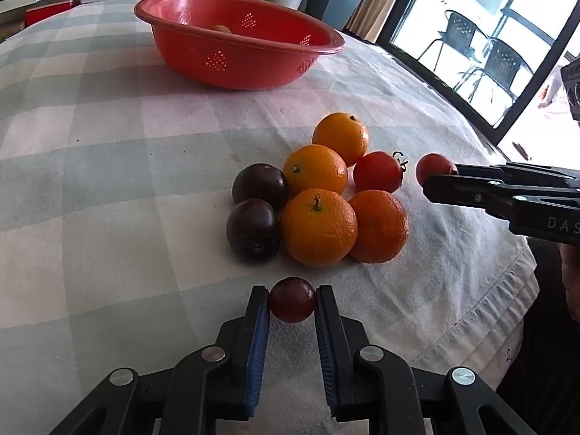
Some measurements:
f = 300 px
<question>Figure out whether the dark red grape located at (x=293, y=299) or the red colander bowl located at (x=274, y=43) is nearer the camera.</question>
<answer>dark red grape</answer>
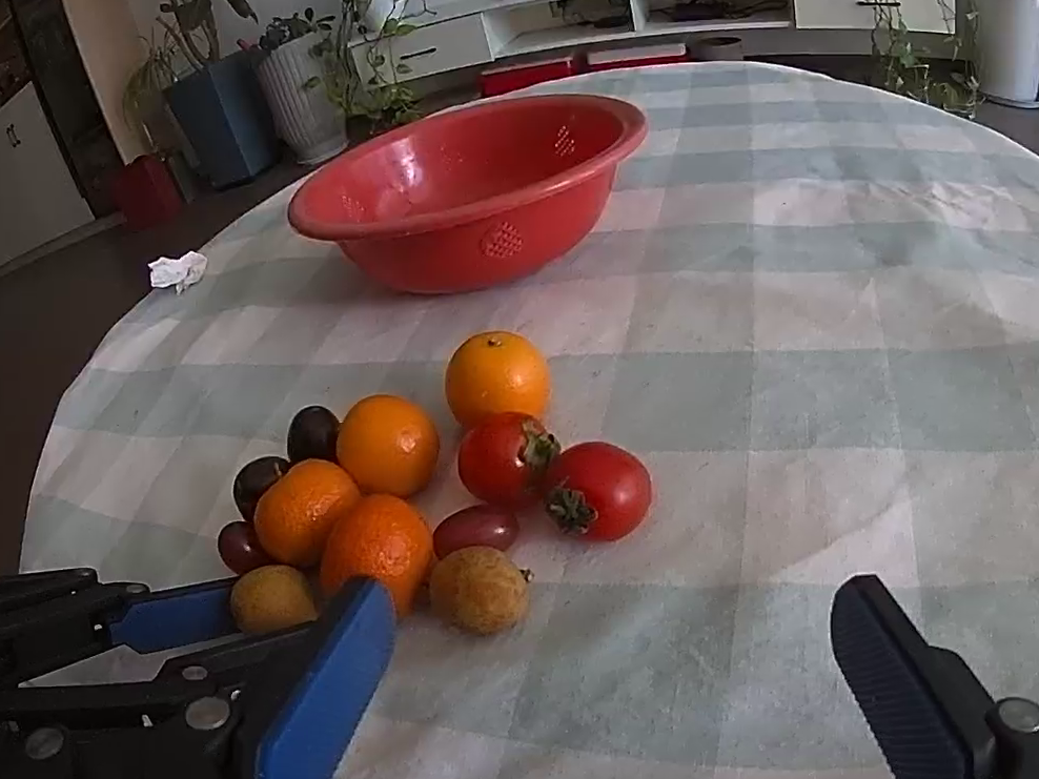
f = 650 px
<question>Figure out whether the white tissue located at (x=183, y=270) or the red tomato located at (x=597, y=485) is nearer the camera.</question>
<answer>red tomato</answer>
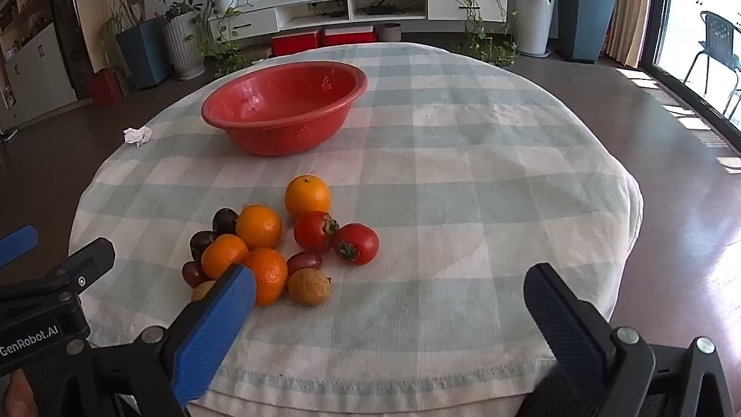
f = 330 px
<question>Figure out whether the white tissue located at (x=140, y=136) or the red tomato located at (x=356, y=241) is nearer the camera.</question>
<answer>red tomato</answer>
